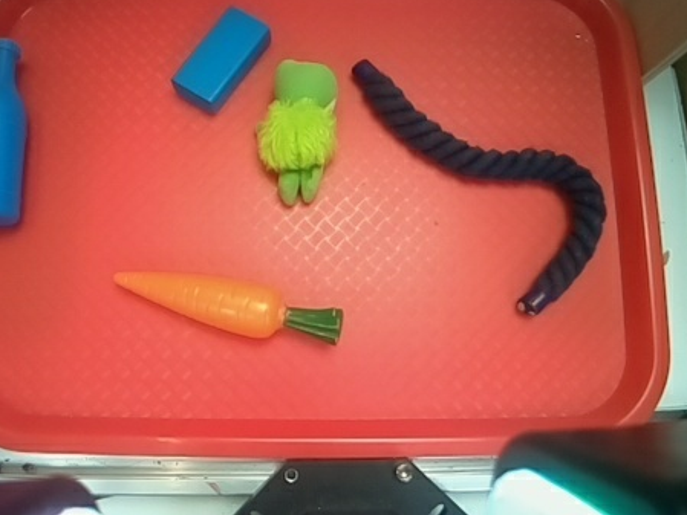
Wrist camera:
Q1. Range to the carrot at column 218, row 303? (Unit: centimeters)
A1. 25.3 centimeters

Q2. How much distance separates the camera from the spot at pixel column 429, row 22? (Unit: centimeters)
A2. 31.6 centimeters

Q3. How far away does the spot at pixel column 198, row 17 sit from the point where this was shot? (Unit: centimeters)
A3. 30.5 centimeters

Q4. Tell me how far into the scene the spot at pixel column 202, row 477 sits, measured from the camera. (Unit: centimeters)
A4. 25.9 centimeters

